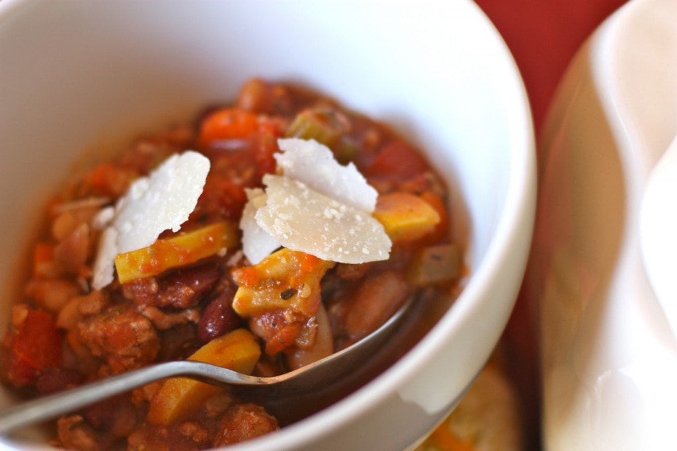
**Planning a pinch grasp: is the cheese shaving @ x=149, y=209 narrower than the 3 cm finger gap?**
Yes.

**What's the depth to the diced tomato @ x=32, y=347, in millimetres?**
197 mm.

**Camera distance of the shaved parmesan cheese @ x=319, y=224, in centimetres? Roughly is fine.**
19 cm.

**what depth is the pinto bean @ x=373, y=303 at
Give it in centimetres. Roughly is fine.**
20 cm.

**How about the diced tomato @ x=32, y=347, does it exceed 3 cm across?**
No.

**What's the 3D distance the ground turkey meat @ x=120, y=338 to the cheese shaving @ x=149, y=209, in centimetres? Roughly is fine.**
3 cm.

